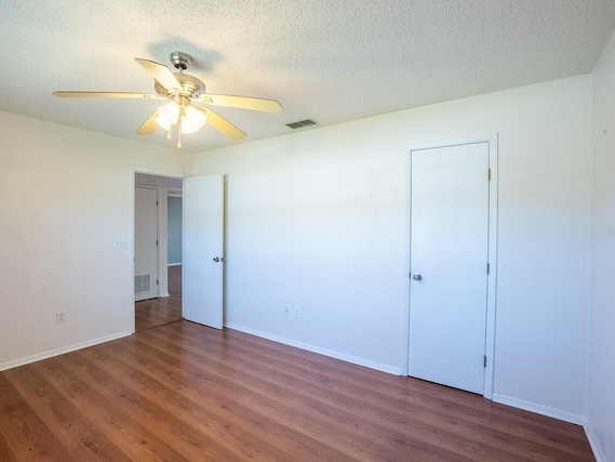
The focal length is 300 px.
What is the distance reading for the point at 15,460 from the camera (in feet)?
5.74

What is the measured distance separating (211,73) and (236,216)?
2151 millimetres

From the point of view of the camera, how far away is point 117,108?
2.73 m

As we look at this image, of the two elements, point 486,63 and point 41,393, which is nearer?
point 486,63

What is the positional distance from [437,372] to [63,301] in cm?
390

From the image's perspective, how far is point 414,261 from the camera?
277cm

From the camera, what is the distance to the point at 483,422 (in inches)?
85.2

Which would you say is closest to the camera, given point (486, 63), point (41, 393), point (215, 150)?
point (486, 63)

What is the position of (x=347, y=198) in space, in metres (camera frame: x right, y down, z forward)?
(0.41, -0.34, 3.13)

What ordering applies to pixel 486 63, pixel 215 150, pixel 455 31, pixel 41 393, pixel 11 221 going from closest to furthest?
pixel 455 31
pixel 486 63
pixel 41 393
pixel 11 221
pixel 215 150

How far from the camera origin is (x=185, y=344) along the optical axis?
3.50 m

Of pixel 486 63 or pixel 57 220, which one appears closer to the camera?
pixel 486 63

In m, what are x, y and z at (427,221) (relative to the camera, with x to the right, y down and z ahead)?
(1.07, -0.09, 2.71)

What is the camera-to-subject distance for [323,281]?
3.30 meters

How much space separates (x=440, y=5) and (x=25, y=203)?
12.7ft

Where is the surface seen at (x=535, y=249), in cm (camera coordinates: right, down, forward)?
(171, 14, 228)

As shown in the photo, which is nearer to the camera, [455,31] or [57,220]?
[455,31]

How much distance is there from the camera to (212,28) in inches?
64.0

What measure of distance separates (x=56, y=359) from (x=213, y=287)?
68.9 inches

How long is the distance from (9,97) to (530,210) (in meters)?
4.33

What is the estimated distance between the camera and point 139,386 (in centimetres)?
258

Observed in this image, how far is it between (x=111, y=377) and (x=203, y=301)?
5.08 feet

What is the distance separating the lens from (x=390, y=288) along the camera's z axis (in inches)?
114
